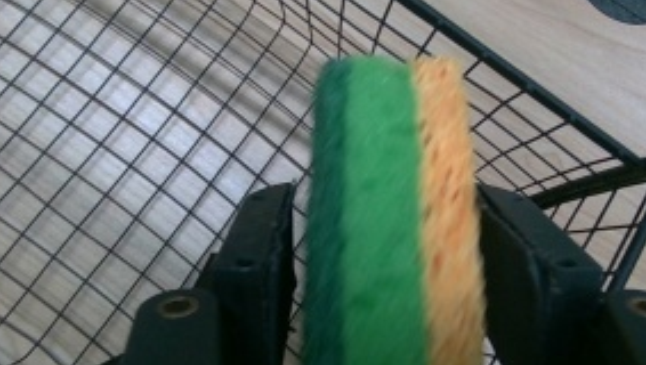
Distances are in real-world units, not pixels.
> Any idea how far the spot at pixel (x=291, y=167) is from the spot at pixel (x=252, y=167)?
1.4 cm
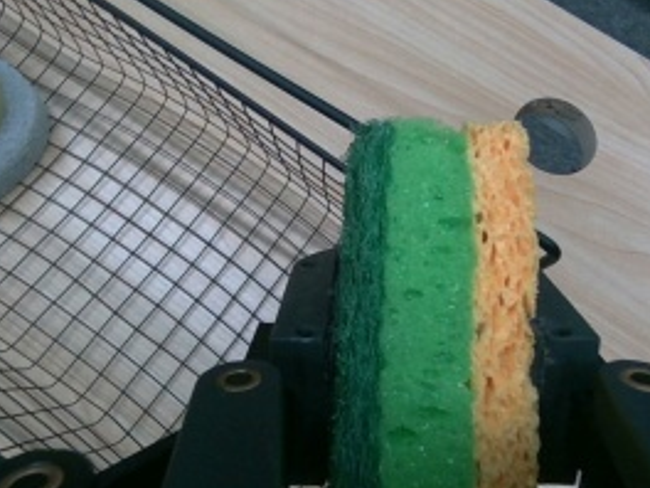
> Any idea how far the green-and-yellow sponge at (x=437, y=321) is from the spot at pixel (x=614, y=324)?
23.7 cm
